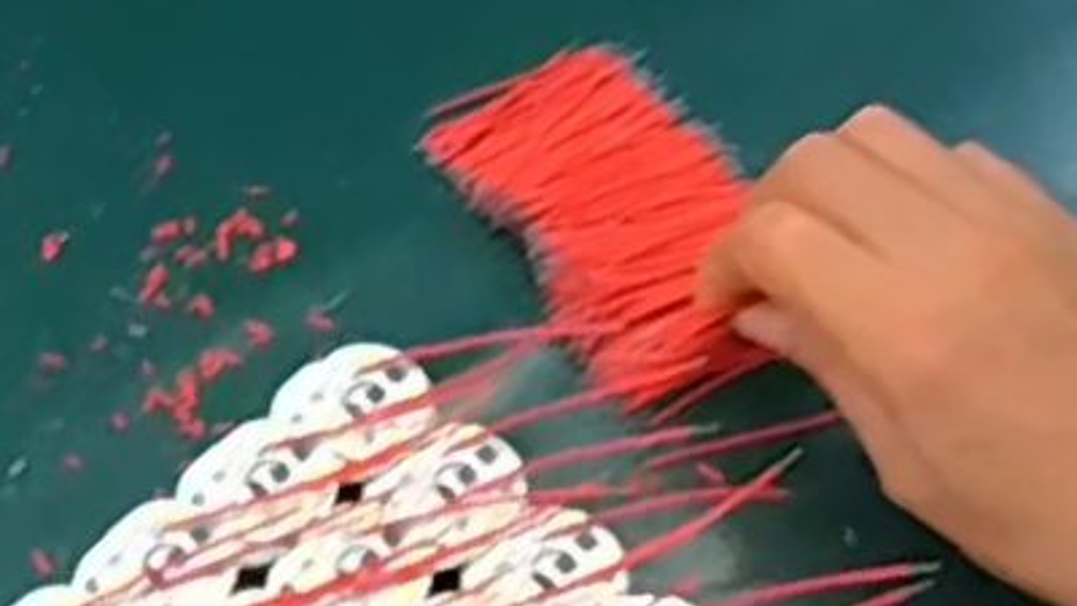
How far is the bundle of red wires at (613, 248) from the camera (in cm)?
46.0
